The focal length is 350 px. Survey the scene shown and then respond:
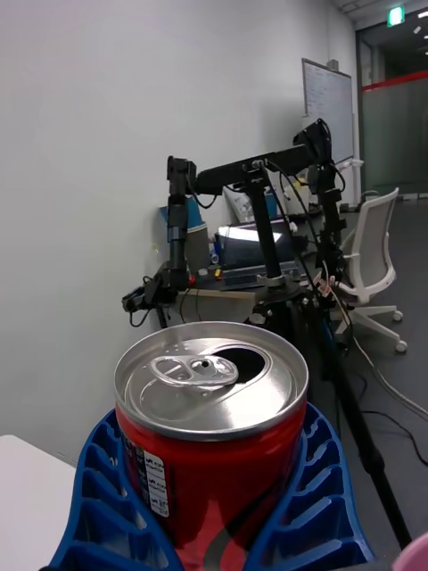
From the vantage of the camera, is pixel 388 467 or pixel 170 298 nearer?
pixel 170 298

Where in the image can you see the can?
[209, 428]

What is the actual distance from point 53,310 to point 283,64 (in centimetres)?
299.4

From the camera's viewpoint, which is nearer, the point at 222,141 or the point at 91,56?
the point at 91,56

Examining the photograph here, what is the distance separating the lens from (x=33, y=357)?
4.238ft

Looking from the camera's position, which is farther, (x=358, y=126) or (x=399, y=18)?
(x=358, y=126)

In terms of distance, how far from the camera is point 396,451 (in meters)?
1.485

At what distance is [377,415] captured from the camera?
168.9 centimetres

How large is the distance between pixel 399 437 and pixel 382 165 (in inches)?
225.51

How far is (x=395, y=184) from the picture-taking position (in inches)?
237.71

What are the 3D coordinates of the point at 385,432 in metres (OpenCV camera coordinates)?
(0.803, 0.660, 1.589)

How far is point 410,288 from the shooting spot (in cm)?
288.1

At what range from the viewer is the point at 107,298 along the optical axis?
1.573m

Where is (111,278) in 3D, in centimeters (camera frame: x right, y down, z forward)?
(-44.8, -4.3, 158.3)

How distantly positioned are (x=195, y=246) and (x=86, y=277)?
0.579m

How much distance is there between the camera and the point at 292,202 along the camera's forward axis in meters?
2.621

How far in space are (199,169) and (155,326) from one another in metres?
0.977

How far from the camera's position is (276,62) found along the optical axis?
2965 mm
